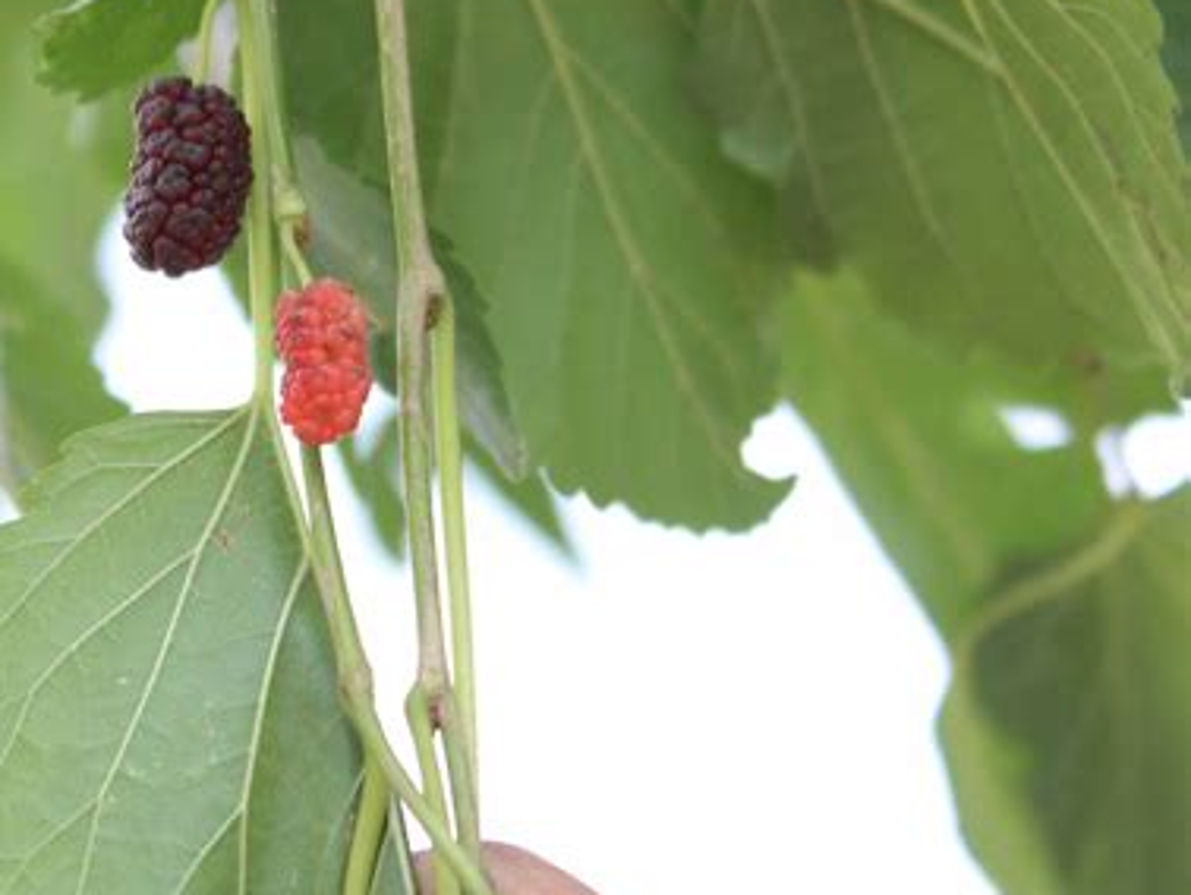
> camera to the green mulberry leaf at (565,162) distance pls
around 525 mm
> Can you tell how far the ripe mulberry fruit at (187,174) is from the camera?
around 423 mm
> Depth difference? the spot at (1050,883) vs. the spot at (1082,1).
around 149 mm
> need distance the green mulberry leaf at (565,162) to the ripe mulberry fruit at (187,174)
around 109 mm
> Estimate depth: the spot at (540,354).
around 525 mm
> From this vantage point, how far off is the spot at (1113,666)?
around 576 mm
> How far does the spot at (1113,666) sit from the spot at (540,354)?
around 99 mm
> The spot at (1082,1) from the spot at (1050,883), distance?
around 185 mm
